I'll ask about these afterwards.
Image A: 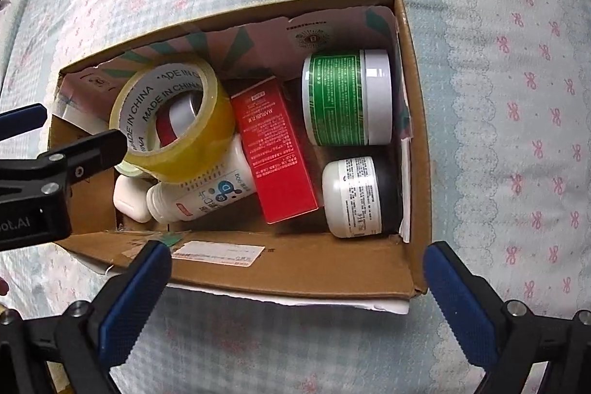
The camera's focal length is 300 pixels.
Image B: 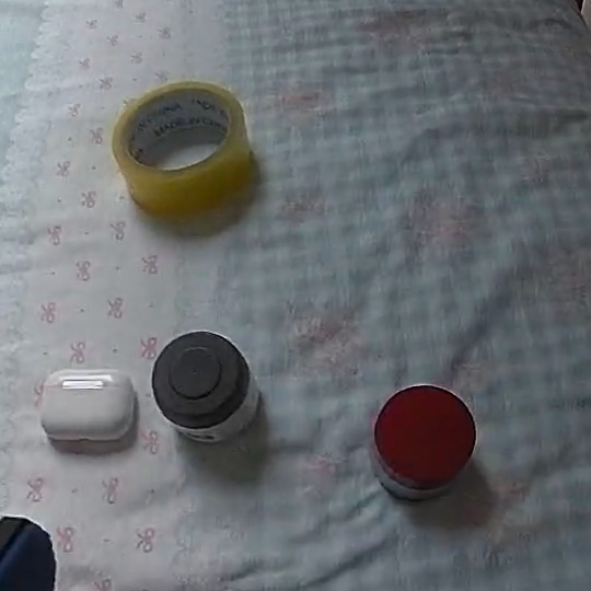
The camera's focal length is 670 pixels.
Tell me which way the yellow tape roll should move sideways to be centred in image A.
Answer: right
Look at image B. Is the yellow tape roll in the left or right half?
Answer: left
